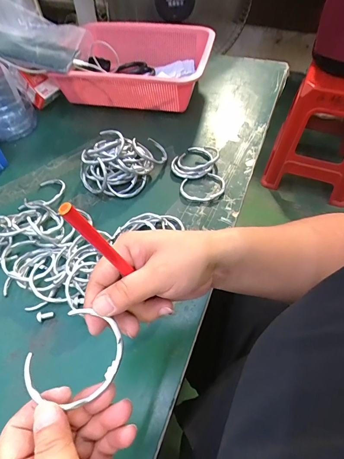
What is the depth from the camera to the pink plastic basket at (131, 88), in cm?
60.9
